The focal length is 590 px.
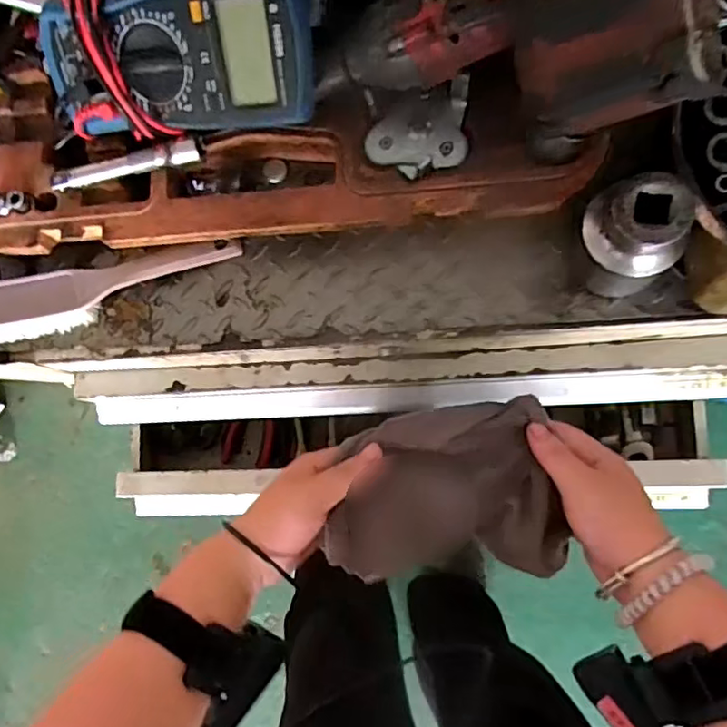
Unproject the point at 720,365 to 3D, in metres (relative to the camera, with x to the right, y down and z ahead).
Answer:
(0.290, 0.003, 0.506)

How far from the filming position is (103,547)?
143.5cm

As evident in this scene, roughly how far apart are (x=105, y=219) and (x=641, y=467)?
537 mm

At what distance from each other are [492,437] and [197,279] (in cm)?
27.1

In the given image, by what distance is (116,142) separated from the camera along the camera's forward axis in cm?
46.4

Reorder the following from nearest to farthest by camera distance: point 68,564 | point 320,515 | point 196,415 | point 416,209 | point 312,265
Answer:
point 320,515
point 416,209
point 312,265
point 196,415
point 68,564

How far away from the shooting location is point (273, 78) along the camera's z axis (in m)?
0.398

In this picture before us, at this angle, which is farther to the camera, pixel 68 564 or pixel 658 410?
pixel 68 564

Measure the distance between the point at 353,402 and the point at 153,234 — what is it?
23.9cm

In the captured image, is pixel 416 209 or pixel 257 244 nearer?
pixel 416 209

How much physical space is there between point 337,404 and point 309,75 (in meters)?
0.288

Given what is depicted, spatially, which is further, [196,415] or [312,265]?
[196,415]

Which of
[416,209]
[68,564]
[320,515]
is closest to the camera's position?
[320,515]

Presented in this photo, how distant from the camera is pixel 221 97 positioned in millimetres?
407

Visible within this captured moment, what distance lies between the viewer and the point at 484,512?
383mm

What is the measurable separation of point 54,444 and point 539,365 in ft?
4.217

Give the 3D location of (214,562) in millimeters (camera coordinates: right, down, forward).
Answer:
(-88, 117, 335)

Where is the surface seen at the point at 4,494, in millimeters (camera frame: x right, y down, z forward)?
(-882, 320, 1369)

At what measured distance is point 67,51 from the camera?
40.9 centimetres

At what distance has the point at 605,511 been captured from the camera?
0.356m

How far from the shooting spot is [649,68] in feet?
0.978

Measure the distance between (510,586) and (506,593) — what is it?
0.015 m

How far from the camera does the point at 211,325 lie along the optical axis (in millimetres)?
478
